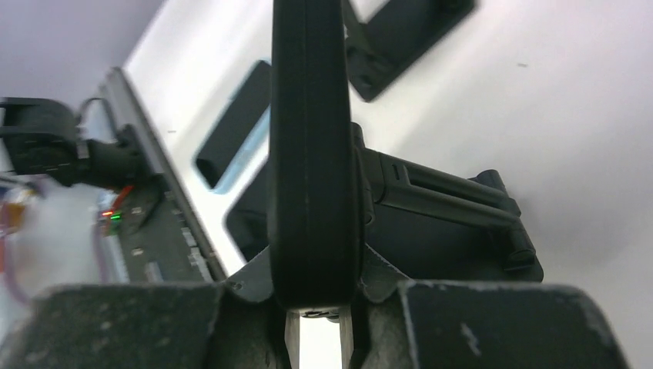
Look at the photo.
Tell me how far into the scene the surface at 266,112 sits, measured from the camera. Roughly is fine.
34 cm, roughly.
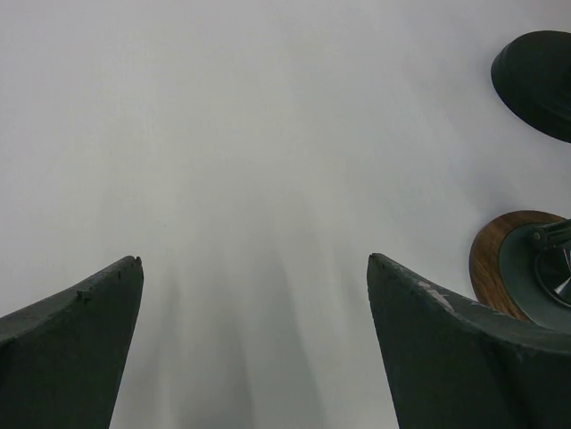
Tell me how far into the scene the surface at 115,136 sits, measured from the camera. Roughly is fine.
25 cm, roughly.
